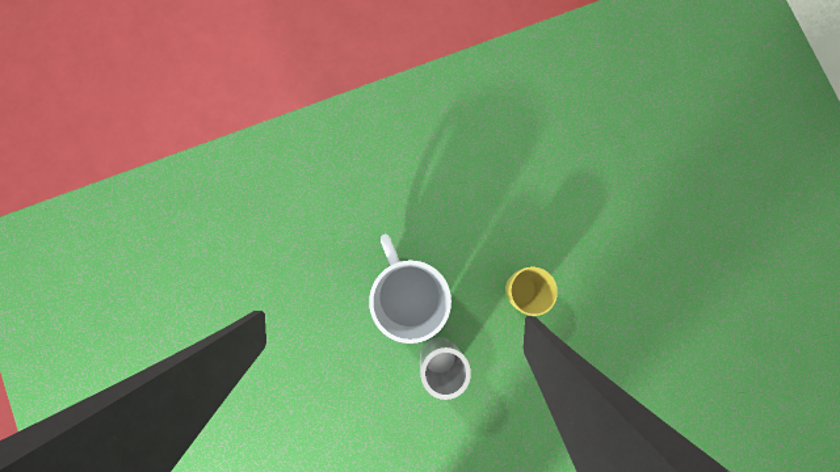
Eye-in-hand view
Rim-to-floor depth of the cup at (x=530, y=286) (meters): 0.040
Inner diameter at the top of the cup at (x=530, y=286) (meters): 0.046
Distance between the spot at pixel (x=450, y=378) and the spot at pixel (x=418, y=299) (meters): 0.089
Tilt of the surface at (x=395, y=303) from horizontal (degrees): 0
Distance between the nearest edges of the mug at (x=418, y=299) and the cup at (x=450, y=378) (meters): 0.014
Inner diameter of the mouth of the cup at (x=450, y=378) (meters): 0.038
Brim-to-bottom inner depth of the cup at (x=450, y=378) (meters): 0.064
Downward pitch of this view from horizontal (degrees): 84
